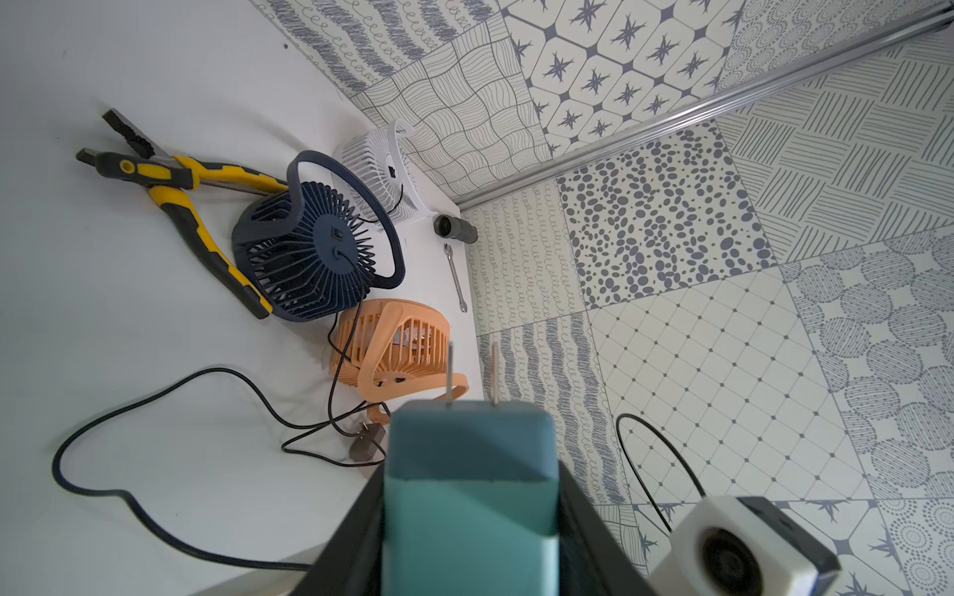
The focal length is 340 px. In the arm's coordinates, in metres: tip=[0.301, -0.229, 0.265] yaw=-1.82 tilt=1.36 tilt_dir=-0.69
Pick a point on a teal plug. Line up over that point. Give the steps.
Teal plug: at (469, 465)
Spot straight below the gripper: (66, 513)
Offset right in the image ≈ -0.022 m (measured parallel to the ground, though from here the point appears right of the landing spot)
Offset up in the image ≈ 0.000 m
Image right, in the arm's axes = (cos(yaw), sin(yaw)) = (cos(-1.82), sin(-1.82)) = (-0.247, -0.969)
Image up, in the arm's axes = (-sin(yaw), cos(yaw)) = (0.969, -0.247)
Move = offset right × image right + offset up × image up = -0.022 × (-0.247, -0.969) + 0.000 × (0.969, -0.247) = (0.005, 0.021) m
New position = tip + move = (0.301, -0.229) + (0.005, 0.021) = (0.306, -0.208) m
Length of the move = √(0.005² + 0.021²) = 0.022 m
Lined up already (within 0.02 m)? 0.022 ≥ 0.02, so no
